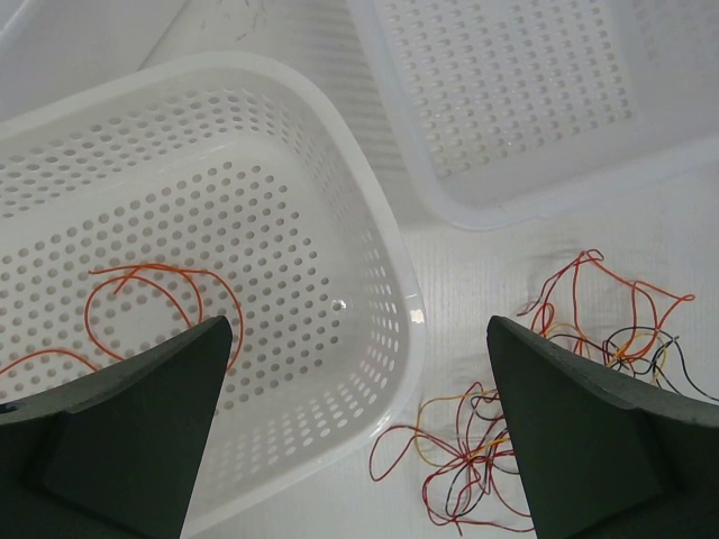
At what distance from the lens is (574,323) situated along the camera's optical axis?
347 mm

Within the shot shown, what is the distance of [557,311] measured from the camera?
0.346m

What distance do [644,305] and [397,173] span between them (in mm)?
227

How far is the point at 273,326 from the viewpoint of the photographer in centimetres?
32.5

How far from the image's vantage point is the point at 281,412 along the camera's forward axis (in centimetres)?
31.4

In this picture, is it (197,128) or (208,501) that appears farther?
(197,128)

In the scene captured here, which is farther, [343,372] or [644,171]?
[343,372]

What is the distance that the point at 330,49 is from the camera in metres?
0.328

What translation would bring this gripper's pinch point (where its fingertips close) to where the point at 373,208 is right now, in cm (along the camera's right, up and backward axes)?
(0.8, 5.5, -9.8)

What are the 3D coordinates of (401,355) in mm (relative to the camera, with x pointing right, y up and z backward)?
(23, -46, -256)

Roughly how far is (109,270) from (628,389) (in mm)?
317

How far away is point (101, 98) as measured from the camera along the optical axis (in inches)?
9.34

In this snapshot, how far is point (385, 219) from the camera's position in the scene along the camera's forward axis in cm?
24.9

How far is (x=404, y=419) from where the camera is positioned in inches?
13.22

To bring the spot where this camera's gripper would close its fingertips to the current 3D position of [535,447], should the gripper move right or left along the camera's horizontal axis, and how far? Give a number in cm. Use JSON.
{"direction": "right", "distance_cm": 4.5}

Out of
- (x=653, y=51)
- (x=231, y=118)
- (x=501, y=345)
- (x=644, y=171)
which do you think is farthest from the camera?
(x=653, y=51)

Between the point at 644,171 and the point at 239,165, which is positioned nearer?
the point at 644,171

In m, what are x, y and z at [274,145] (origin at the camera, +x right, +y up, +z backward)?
(-0.063, 0.095, -0.319)

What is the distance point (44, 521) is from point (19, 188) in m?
0.281

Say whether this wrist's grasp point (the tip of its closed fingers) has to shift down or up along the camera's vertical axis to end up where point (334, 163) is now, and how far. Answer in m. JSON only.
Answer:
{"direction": "up", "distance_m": 0.085}

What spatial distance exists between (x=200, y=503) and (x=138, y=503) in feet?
0.611

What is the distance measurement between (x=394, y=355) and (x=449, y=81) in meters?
0.216

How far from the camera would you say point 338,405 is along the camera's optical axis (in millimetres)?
288

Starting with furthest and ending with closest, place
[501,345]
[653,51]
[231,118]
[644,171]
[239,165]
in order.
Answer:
1. [653,51]
2. [239,165]
3. [231,118]
4. [644,171]
5. [501,345]

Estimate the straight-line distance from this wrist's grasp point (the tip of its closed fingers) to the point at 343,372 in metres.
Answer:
0.181

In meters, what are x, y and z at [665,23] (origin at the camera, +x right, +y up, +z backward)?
(0.241, 0.201, -0.346)

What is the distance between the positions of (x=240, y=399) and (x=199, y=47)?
26.3cm
